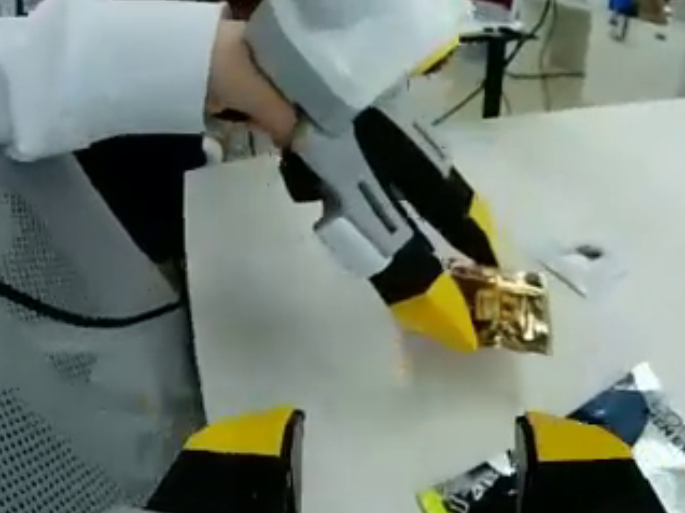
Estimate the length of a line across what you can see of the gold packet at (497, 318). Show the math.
True size ≈ 4.1 cm
Edge pixels: (493, 345), (504, 272)
Size in pixels = sqrt((504 - 493)^2 + (345 - 272)^2) = 74 px
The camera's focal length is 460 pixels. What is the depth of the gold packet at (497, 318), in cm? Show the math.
Distance from the camera = focal length * true size / size in pixels = 460 * 4.1 / 74 = 25.5 cm
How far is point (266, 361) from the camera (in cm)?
25.7
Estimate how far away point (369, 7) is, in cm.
14.8
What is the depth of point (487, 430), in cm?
21.8
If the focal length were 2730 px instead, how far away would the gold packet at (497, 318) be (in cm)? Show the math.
Distance from the camera = focal length * true size / size in pixels = 2730 * 4.1 / 74 = 151.3 cm
